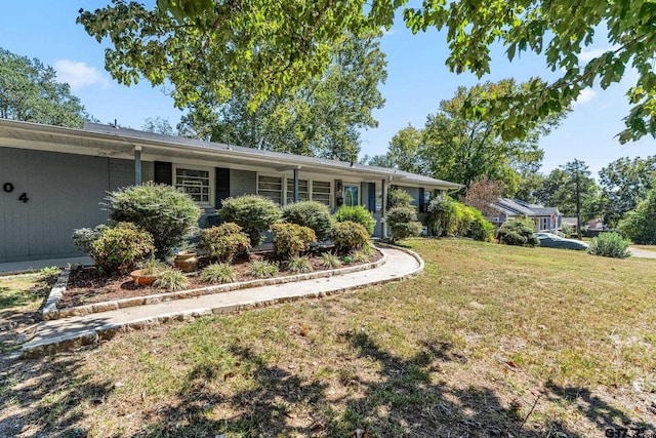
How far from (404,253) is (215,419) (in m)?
8.39

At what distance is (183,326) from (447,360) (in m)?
3.12

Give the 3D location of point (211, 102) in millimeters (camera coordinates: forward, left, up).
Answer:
(20750, 8058, 8093)

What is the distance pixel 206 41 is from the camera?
5012 millimetres

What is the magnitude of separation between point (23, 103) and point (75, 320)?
3129cm

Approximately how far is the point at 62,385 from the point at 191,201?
449 centimetres

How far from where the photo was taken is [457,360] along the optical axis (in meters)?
3.14

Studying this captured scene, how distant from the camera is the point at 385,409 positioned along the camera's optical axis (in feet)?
7.62

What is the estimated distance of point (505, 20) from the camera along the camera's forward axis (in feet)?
12.3

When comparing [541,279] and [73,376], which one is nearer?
[73,376]

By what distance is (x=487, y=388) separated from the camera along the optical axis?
2672mm

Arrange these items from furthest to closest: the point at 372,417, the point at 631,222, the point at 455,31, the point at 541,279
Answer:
the point at 631,222
the point at 541,279
the point at 455,31
the point at 372,417

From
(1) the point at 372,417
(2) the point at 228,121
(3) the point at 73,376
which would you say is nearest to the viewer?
(1) the point at 372,417

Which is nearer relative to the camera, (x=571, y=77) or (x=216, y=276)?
(x=571, y=77)

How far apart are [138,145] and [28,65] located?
32332mm

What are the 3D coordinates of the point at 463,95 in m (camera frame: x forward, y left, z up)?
(27.44, -12.44, 11.26)

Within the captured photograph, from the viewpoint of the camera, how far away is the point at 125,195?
19.2ft

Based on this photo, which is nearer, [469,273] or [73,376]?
[73,376]

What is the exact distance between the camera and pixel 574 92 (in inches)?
99.3

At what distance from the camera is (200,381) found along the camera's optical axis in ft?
8.47

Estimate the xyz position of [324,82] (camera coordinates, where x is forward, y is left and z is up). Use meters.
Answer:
(22.08, 0.26, 10.05)

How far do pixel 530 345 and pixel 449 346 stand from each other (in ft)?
3.30

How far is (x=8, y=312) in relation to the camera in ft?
13.6
